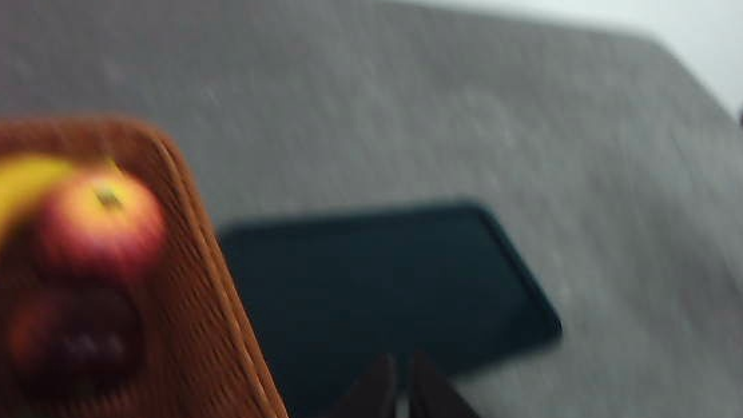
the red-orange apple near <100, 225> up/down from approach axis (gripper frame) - Down: 45 mm.
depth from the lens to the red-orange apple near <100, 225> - 331 mm.
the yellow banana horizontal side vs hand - Left.
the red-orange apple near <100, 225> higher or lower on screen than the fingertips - Higher.
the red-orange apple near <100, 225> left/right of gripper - Left.
